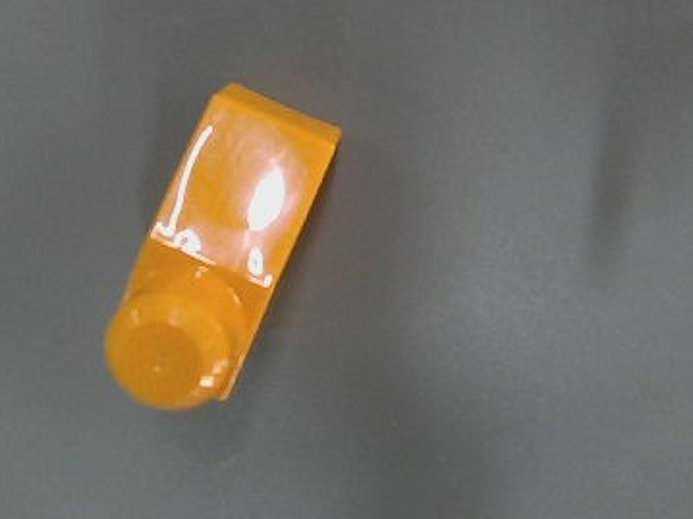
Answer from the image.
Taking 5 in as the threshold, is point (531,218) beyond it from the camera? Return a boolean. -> True
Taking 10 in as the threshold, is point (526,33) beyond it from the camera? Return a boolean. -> False
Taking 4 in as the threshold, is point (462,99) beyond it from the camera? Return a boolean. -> True
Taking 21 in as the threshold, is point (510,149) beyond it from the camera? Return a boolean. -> False
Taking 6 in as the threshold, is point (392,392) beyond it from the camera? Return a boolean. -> True
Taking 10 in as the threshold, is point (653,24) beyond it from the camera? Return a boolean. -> False
